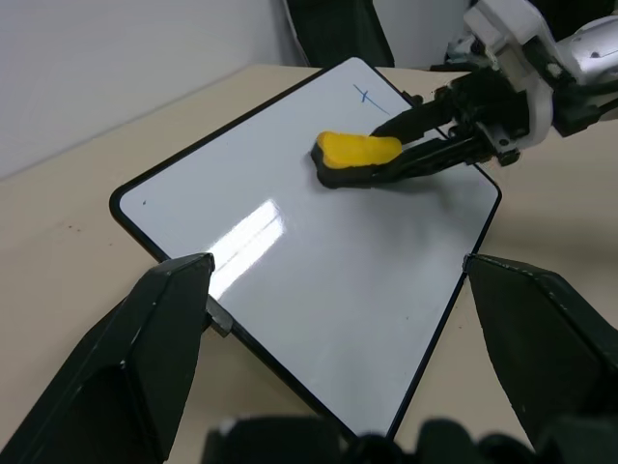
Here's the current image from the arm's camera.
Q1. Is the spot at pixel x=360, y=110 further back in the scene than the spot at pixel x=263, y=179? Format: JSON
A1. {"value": true}

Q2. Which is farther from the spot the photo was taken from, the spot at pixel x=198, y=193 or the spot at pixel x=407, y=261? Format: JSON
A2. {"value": "spot at pixel x=407, y=261"}

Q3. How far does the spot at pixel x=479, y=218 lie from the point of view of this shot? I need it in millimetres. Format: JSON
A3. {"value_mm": 330}

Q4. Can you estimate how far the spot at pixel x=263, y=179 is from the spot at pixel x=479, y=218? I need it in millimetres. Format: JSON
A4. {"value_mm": 198}

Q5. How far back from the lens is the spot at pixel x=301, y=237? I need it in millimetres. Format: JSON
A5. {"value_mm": 242}

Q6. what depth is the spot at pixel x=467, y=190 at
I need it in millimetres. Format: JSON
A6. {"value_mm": 343}

